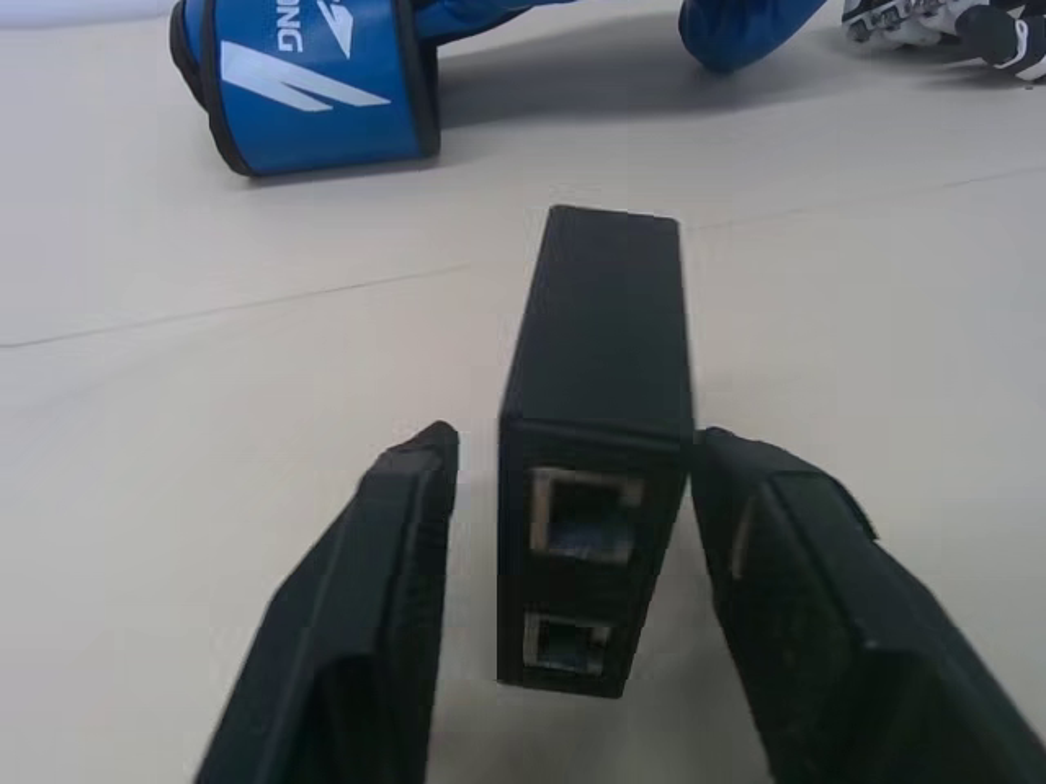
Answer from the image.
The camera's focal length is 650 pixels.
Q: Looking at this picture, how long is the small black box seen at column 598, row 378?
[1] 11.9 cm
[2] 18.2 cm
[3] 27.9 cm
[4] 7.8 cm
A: [4] 7.8 cm
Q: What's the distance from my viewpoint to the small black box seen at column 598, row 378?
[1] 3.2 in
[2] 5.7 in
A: [1] 3.2 in
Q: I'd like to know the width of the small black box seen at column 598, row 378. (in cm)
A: 2.1 cm
